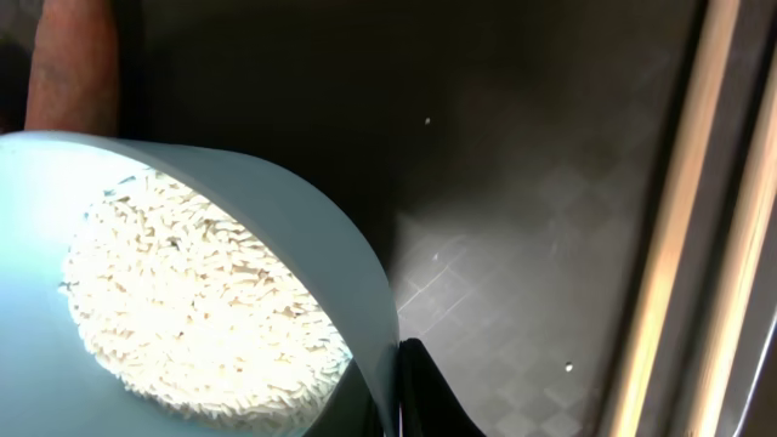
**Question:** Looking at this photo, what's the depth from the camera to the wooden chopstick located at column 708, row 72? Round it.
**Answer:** The camera's distance to the wooden chopstick located at column 708, row 72 comes out to 11 cm.

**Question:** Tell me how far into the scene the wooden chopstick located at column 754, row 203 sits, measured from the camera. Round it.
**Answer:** Seen from the camera, the wooden chopstick located at column 754, row 203 lies at a depth of 12 cm.

